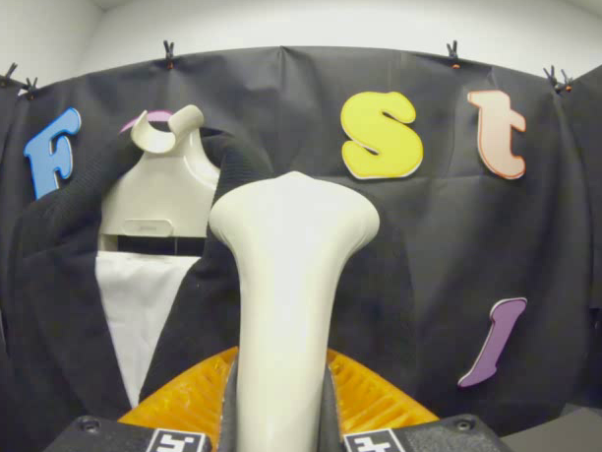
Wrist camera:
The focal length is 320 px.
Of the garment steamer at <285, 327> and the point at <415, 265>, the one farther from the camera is the point at <415, 265>.
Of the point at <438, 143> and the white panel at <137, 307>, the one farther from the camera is the point at <438, 143>.
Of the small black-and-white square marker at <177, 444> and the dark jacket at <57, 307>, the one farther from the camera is the dark jacket.
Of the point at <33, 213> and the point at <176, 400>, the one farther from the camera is the point at <33, 213>.
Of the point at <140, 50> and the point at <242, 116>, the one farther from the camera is the point at <140, 50>.
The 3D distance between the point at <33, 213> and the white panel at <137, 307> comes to 148 mm.
